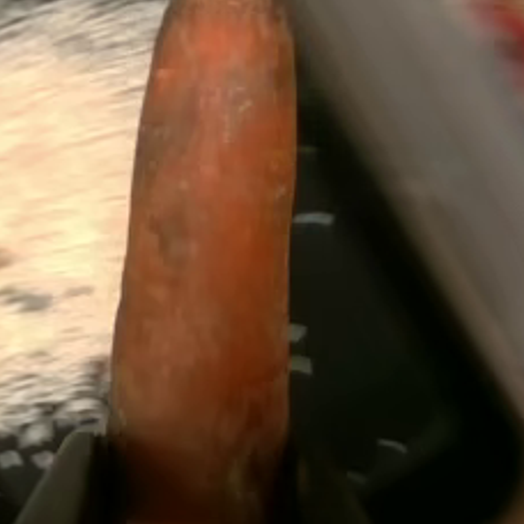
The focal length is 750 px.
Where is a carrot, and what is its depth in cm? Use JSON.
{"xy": [196, 426], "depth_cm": 8.0}
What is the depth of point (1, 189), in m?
0.242
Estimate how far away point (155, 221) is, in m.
0.086
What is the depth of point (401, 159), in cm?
25.1
